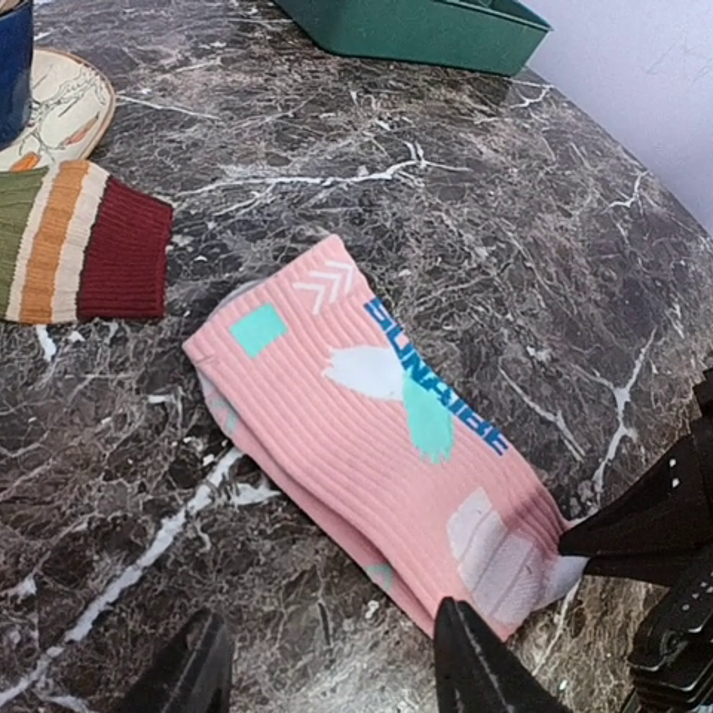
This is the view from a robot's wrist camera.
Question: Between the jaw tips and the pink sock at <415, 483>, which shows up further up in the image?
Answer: the pink sock at <415, 483>

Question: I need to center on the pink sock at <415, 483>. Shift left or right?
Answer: right

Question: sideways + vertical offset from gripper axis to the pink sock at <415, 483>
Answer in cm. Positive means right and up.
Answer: (+3.5, -4.2)

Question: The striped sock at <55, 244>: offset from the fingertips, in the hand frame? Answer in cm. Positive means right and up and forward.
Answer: (-12.4, +4.8, +15.1)

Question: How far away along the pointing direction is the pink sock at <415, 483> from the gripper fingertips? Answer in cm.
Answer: 9.9

